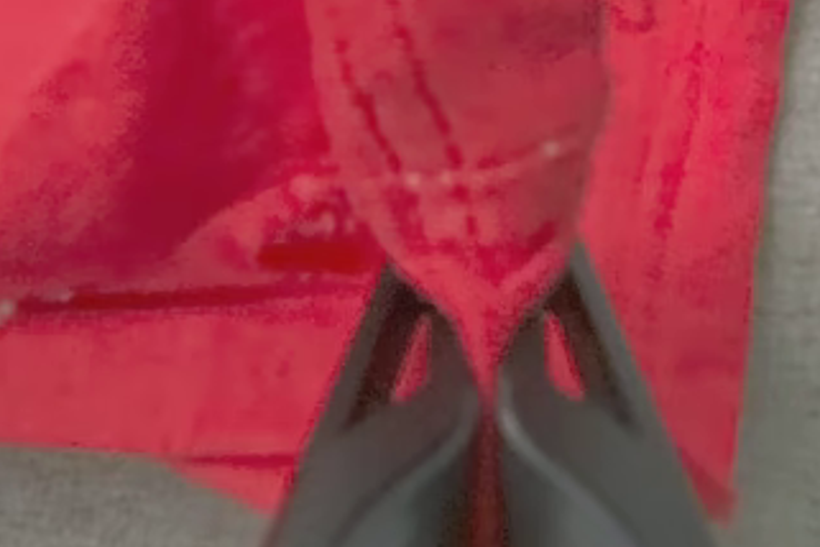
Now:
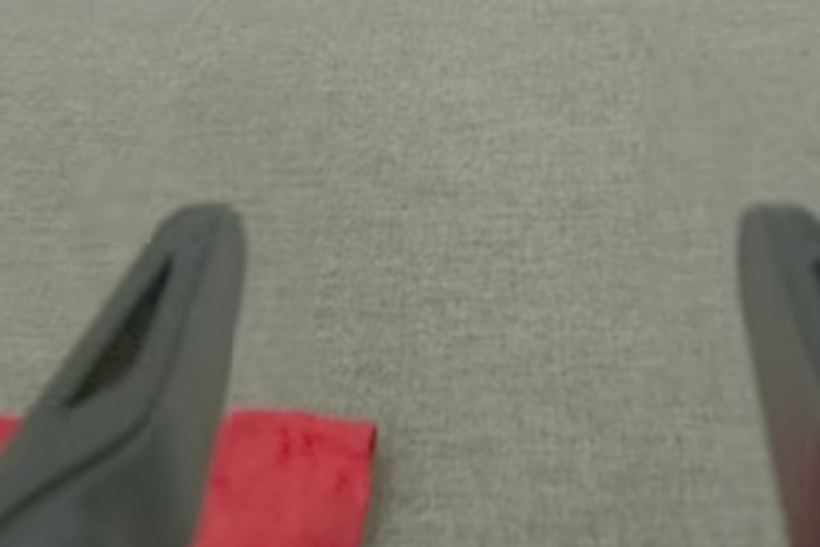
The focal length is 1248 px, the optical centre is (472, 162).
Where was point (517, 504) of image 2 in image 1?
out of view
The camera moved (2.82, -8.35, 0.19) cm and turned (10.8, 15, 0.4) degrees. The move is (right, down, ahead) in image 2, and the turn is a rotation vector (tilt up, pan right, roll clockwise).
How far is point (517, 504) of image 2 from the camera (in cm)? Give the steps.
Same point in image 1: out of view, so can't triangulate
Depth by eye ≈ 22.6 cm
